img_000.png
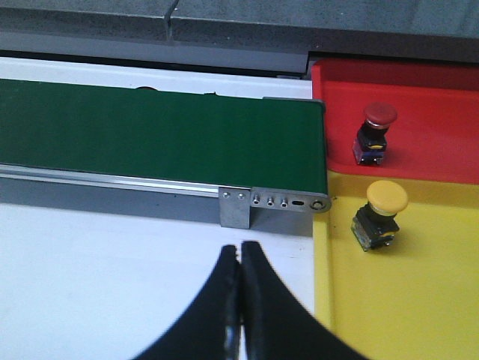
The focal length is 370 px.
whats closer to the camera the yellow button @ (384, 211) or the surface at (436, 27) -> the yellow button @ (384, 211)
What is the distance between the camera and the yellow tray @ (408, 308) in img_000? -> approximately 13.9 in
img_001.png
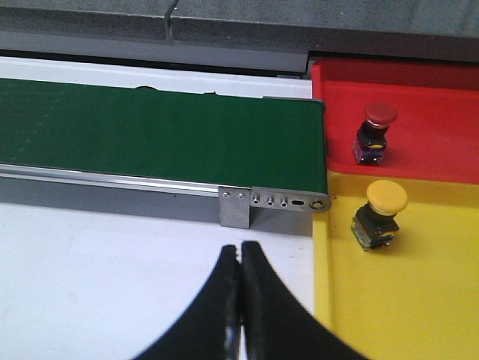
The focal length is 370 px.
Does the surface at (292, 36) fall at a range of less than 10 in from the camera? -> no
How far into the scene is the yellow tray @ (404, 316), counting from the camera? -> approximately 13.7 in
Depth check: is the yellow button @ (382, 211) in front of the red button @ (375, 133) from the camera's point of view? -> yes
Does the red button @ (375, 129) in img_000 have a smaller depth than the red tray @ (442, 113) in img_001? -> yes
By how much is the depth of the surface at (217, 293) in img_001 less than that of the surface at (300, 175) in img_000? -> 11.7 in
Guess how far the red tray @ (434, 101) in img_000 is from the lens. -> approximately 22.5 in
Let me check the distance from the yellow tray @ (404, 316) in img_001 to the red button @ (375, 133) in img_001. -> approximately 8.1 in
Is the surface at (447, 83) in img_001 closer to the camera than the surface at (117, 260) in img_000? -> no
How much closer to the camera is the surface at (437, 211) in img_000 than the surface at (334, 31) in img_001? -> 4.4 in
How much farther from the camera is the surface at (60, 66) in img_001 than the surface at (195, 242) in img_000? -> 9.2 in
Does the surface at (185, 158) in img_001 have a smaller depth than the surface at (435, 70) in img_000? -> yes
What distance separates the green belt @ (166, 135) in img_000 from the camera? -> approximately 16.6 in
